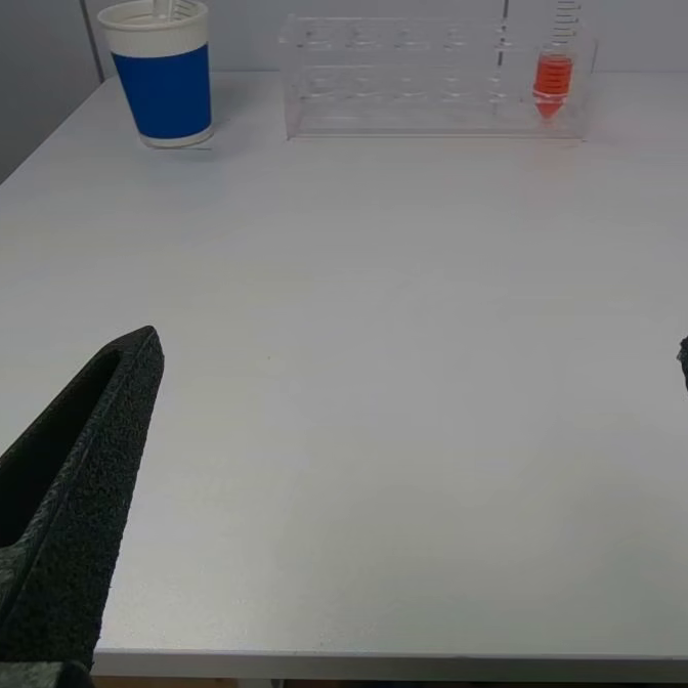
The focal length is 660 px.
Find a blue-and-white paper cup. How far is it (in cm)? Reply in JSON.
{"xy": [157, 44], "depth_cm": 46.2}
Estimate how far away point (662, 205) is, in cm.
44.0
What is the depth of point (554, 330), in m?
0.339
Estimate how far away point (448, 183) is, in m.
0.466
